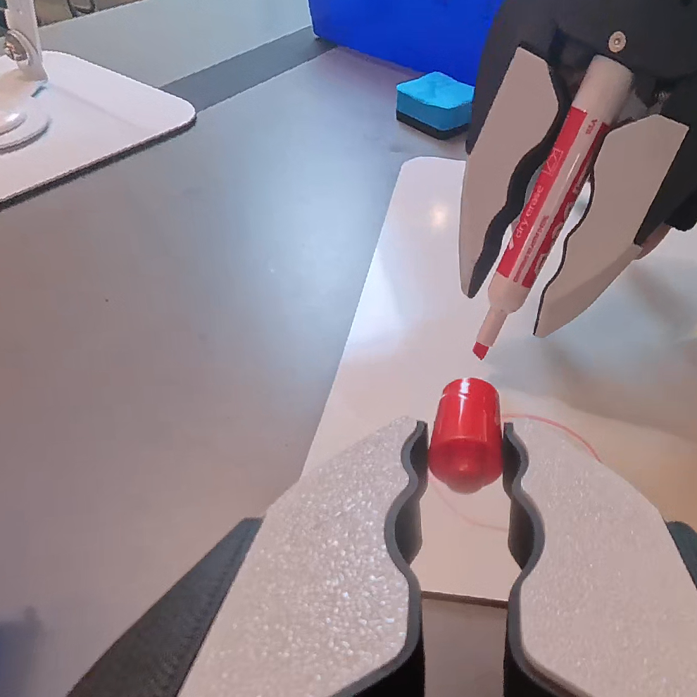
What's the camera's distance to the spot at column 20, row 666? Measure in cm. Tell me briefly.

Depth: 18.1cm.

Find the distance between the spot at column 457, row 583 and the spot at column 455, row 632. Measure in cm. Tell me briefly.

About 1.8cm.

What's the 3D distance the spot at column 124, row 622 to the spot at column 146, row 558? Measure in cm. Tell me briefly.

roughly 2.3cm

